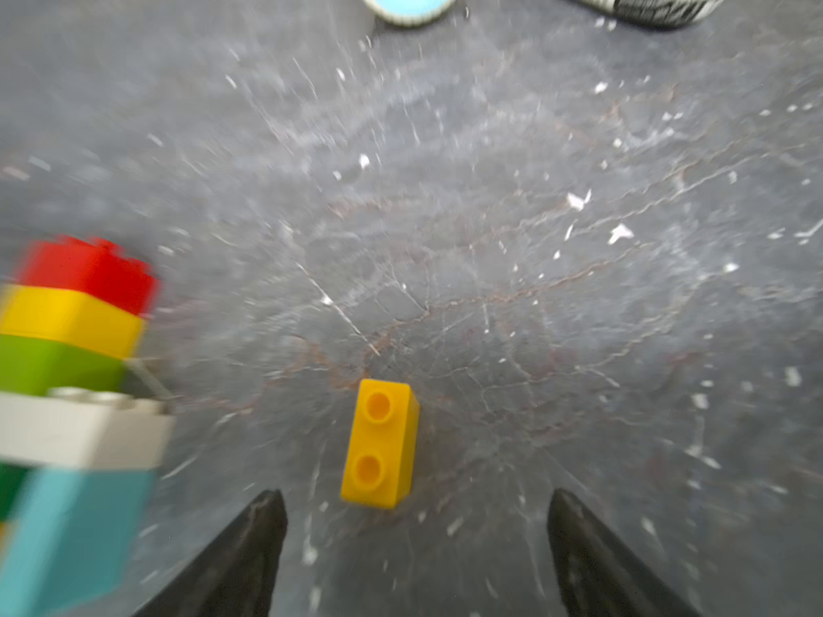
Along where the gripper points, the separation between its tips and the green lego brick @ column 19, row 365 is 4 centimetres.
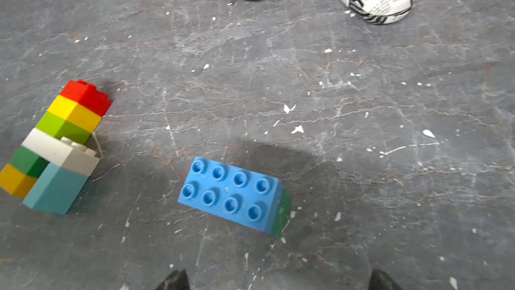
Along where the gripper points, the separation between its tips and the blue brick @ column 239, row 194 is 7 centimetres.
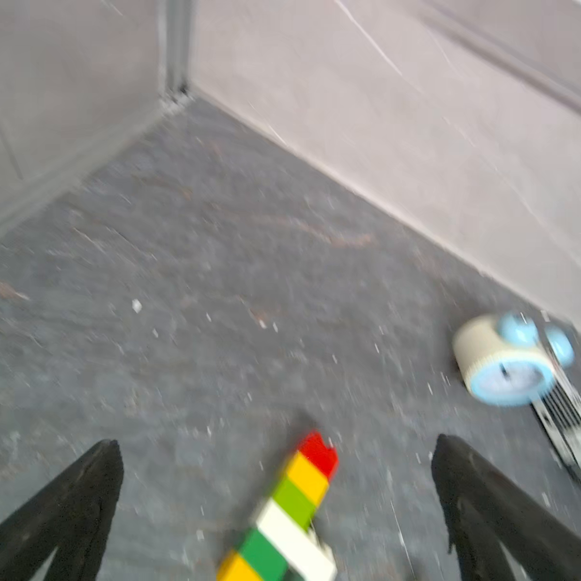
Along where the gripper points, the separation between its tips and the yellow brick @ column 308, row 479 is 10 centimetres.
